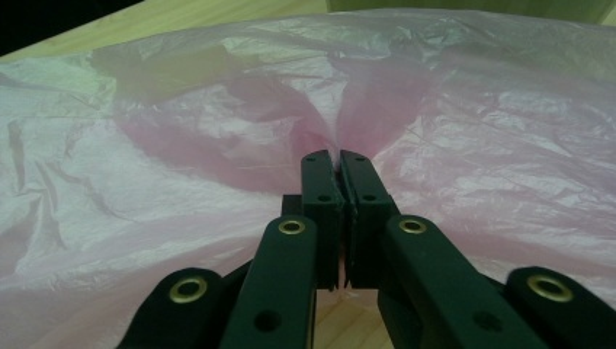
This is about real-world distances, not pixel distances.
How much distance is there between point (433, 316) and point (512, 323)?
0.46 inches

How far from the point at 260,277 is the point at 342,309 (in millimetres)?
76

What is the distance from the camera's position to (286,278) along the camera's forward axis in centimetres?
6.0

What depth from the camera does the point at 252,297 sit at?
0.183 ft

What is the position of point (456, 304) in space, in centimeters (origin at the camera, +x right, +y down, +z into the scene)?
(2.5, 2.2, 5.3)

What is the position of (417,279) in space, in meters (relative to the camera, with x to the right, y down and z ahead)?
(0.021, 0.020, 0.061)

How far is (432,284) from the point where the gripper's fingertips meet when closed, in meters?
0.058

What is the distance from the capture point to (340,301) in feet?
0.413

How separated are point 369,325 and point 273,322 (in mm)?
83

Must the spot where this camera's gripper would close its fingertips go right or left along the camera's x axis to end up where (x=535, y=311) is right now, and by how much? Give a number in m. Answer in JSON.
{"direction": "right", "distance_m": 0.030}

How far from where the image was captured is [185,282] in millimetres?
62

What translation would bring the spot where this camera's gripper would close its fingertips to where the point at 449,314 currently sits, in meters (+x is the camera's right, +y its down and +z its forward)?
(0.014, 0.015, -0.062)

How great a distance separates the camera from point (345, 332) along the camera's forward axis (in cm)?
12.4

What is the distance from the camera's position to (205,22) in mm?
299

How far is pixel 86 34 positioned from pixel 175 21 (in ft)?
0.310

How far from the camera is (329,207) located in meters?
0.083

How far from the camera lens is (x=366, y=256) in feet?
0.283

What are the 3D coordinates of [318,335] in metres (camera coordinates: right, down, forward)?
(0.004, 0.064, 0.125)

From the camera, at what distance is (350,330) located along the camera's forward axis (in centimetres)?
12.5

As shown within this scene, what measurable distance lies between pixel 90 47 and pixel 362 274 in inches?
13.42
